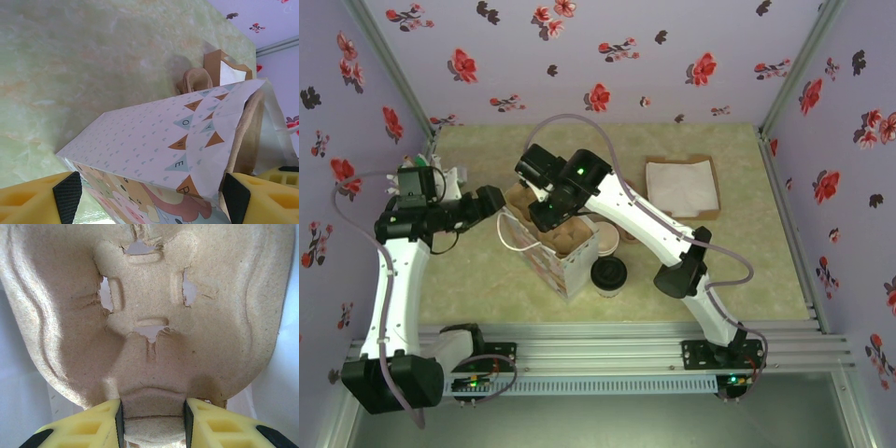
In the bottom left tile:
### I'd like the distance from the camera to the brown moulded-pulp tray at (149, 308).
[A] 29 centimeters
[B] 6 centimeters
[C] 10 centimeters
[D] 17 centimeters
[C] 10 centimeters

### Which lies at a shorter distance from the camera: the spot at (192, 260) or the spot at (118, 341)?
[A] the spot at (192, 260)
[B] the spot at (118, 341)
[A] the spot at (192, 260)

### Which object has the greater depth, the spot at (32, 233) or the spot at (109, 272)?
[A] the spot at (32, 233)
[B] the spot at (109, 272)
[B] the spot at (109, 272)

